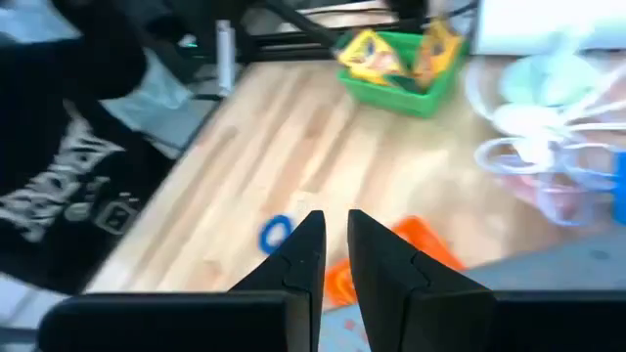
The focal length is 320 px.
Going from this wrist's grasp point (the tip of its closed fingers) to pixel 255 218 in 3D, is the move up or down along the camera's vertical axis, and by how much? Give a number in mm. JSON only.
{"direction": "down", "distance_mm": 46}

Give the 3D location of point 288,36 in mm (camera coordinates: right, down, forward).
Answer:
(-49, -295, 683)

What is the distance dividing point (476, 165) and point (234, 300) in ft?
1.31

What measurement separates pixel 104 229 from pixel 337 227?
0.39 m

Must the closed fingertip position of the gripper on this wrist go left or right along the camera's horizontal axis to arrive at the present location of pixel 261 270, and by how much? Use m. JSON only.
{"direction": "left", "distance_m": 0.021}

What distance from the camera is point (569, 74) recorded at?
1.249 feet

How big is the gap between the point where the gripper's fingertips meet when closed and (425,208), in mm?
292

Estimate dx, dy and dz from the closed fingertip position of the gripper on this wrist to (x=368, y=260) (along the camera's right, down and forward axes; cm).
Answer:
(0.4, 0.4, -2.7)

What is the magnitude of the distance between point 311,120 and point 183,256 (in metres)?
0.29

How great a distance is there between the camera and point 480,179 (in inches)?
14.42

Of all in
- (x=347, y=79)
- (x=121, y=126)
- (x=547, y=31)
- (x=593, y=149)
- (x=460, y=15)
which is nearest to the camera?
(x=547, y=31)

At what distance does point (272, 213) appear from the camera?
0.45 metres

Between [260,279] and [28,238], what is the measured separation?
741mm

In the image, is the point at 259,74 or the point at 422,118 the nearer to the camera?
the point at 422,118

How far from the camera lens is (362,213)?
0.341 feet

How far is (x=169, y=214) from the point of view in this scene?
0.54m

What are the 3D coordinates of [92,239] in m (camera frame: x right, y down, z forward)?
(-0.437, 0.131, 0.632)

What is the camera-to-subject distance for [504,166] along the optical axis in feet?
1.03

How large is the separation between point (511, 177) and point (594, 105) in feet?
0.41

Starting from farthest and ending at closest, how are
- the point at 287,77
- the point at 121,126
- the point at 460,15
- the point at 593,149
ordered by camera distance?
1. the point at 121,126
2. the point at 287,77
3. the point at 460,15
4. the point at 593,149

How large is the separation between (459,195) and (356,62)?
0.24 meters

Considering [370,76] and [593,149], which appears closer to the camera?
[593,149]

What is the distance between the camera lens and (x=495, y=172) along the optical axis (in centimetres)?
35.2

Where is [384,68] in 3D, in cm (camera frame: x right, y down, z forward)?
(11.3, -16.0, 48.3)

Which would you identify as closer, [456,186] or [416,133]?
[456,186]

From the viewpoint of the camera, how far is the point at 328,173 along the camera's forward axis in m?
0.46

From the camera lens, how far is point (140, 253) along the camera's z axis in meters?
0.51
